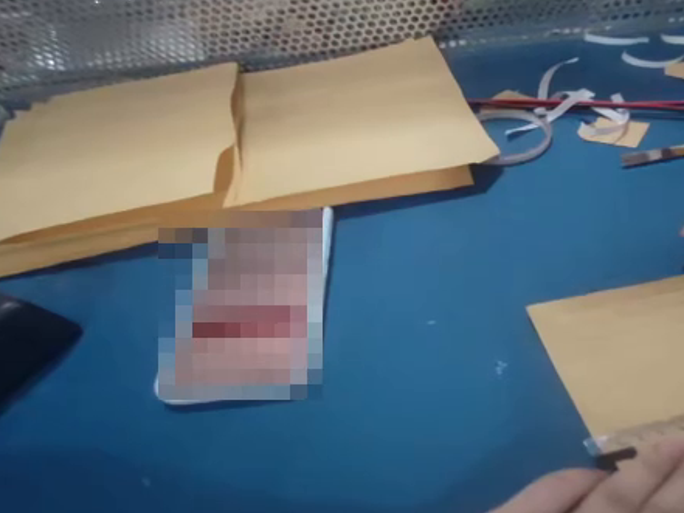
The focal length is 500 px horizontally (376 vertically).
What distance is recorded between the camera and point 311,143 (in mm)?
428

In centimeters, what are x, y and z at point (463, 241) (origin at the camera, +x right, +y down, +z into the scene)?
(7.9, -1.3, 32.2)

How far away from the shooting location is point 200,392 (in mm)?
302

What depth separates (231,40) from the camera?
0.573 metres

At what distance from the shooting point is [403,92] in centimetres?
44.2

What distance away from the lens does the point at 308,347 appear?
0.295m

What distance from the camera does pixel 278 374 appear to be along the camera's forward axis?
29.9 centimetres

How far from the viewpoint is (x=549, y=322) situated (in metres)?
0.258

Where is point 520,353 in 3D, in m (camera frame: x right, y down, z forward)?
(0.093, 0.068, 0.258)

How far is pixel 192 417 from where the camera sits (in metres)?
0.300

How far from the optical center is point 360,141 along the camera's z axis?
40.9 cm

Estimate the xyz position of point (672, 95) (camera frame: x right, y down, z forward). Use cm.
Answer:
(27.7, -18.2, 36.1)

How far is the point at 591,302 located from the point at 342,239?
17.5 centimetres
